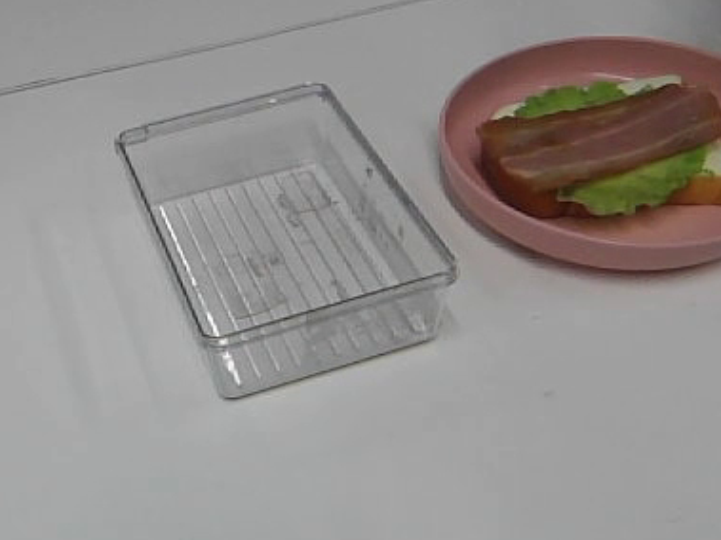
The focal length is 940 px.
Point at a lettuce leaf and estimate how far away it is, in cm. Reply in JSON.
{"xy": [567, 96], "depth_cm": 58.4}
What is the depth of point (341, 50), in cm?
69.3
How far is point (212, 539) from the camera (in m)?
0.421
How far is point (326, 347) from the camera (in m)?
0.474
